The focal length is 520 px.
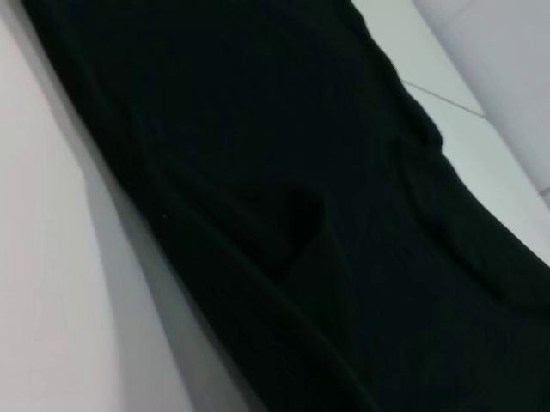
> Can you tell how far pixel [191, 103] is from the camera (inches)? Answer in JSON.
{"result_in": 13.1}
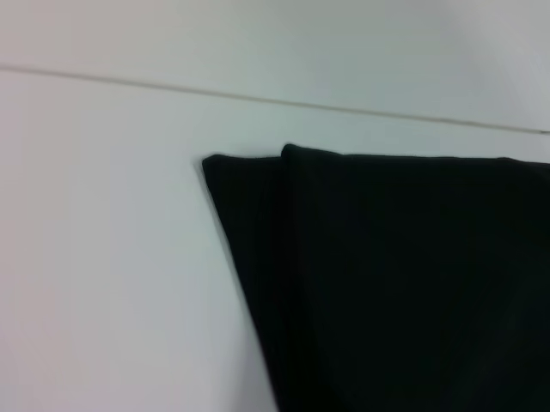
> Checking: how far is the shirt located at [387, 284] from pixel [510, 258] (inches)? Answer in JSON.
{"result_in": 4.3}
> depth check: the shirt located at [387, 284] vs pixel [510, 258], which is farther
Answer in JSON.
{"result": "pixel [510, 258]"}
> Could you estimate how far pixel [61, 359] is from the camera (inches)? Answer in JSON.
{"result_in": 8.4}
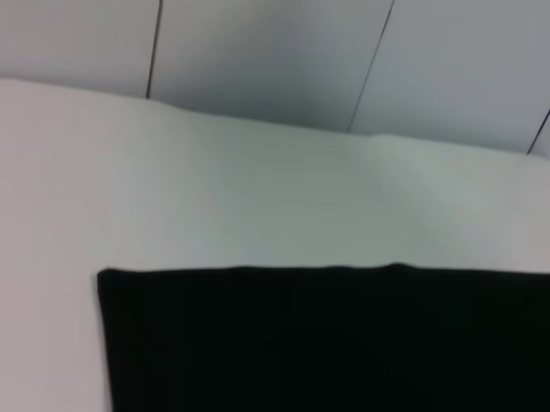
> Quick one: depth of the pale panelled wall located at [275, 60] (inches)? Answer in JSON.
{"result_in": 29.6}
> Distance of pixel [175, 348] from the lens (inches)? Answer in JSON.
{"result_in": 13.4}
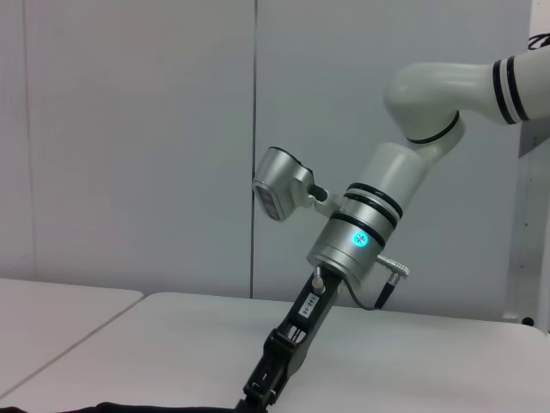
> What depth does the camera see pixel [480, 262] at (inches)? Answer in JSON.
{"result_in": 29.6}
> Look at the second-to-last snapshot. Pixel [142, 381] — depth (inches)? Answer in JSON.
{"result_in": 12.3}
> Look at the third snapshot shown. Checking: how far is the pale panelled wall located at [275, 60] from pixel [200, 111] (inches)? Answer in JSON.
{"result_in": 5.1}
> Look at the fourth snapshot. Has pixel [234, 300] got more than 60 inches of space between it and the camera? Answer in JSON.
{"result": false}
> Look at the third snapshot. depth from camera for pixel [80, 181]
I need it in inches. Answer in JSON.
{"result_in": 19.5}
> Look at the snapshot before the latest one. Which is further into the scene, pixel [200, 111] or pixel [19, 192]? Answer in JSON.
{"result": "pixel [200, 111]"}
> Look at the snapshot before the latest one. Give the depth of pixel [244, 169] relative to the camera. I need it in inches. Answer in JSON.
{"result_in": 24.0}
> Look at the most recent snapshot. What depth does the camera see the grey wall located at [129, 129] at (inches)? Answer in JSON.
{"result_in": 32.0}
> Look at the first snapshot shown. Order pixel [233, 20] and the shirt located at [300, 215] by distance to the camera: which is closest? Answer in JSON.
{"result": "shirt located at [300, 215]"}
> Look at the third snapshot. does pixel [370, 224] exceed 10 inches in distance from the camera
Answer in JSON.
{"result": true}
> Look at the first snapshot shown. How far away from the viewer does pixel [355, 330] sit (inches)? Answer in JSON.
{"result_in": 12.0}
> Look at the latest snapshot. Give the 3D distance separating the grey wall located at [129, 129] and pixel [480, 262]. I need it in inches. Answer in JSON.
{"result_in": 21.9}
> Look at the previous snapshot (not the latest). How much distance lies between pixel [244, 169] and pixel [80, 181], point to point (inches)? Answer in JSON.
{"result_in": 7.4}
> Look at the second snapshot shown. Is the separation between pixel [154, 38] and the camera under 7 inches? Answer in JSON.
{"result": false}
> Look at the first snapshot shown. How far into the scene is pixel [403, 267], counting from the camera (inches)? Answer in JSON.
{"result_in": 15.0}
